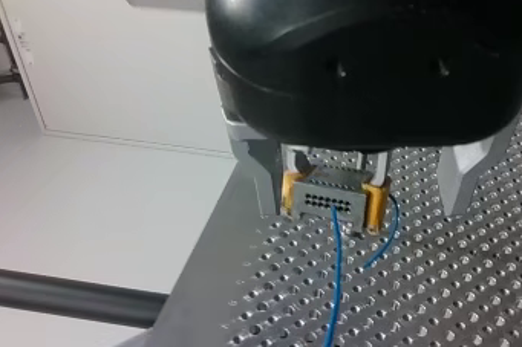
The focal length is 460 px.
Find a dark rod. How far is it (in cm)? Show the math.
Position in the image: (49, 295)
Opposite edges: (76, 316), (82, 282)
Apparent size = √((82 - 76)² + (316 - 282)²) = 35 px
Actual size ≈ 2.8 cm
Distance = focal length · actual size / apparent size = 460 · 2.8 / 35 = 36.8 cm
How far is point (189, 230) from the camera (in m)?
1.374
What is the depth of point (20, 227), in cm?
133.6
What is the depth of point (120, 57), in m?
1.443
